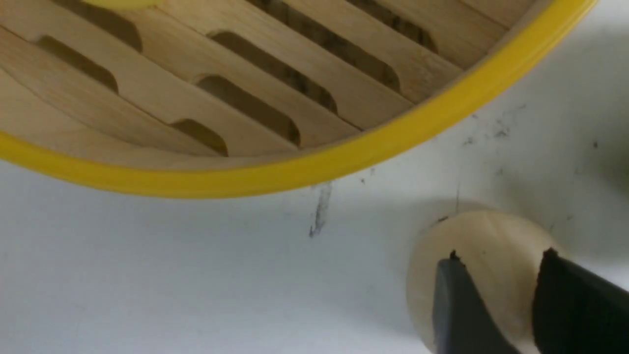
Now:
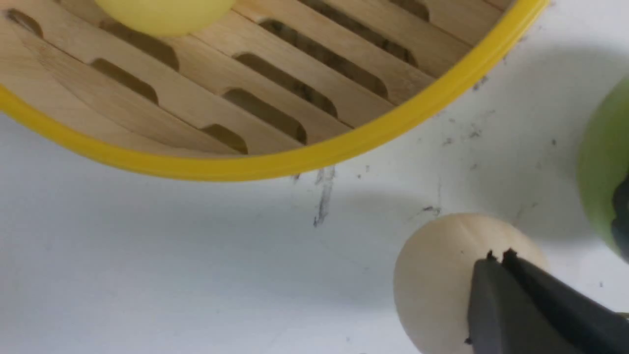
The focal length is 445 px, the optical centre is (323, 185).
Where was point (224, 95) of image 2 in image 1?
[198, 83]
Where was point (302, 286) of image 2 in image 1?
[294, 305]
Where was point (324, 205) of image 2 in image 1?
[321, 213]
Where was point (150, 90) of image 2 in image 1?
[108, 75]
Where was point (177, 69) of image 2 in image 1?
[140, 50]
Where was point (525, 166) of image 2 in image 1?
[561, 173]
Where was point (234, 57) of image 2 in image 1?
[209, 36]
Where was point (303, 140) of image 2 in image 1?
[296, 141]
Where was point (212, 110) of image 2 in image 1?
[184, 102]
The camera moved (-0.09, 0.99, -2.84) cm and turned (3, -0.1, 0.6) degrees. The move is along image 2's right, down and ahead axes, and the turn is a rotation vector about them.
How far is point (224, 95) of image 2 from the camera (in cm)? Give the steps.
In image 1: (198, 83)
Lens distortion: small
Without the rotation = (198, 83) rotated by (-3, 0.1, -0.6) degrees = (199, 109)
Parallax in x = 199 − 224 = -25 px
Pixels from centre = 199 − 323 = -124 px
Depth = (focal length × move right − pixels from centre × move ahead) / parallax = (445 × (-0.09) − (-124) × (-2.84)) / (-25) = (-40.05 − 352.16) / (-25) = -392.21 / (-25) = 15.7 cm
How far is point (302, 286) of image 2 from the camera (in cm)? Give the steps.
In image 1: (294, 305)
Lens distortion: small
Without the rotation = (294, 305) rotated by (-3, 0.1, -0.6) degrees = (296, 331)
Parallax in y = 331 − 286 = 45 px
Pixels from centre = 331 − 185 = 146 px
Depth = (focal length × move down − pixels from centre × move ahead) / parallax = (445 × 0.99 − 146 × (-2.84)) / 45 = (440.55 − (-414.64)) / 45 = 855.19 / 45 = 19.0 cm
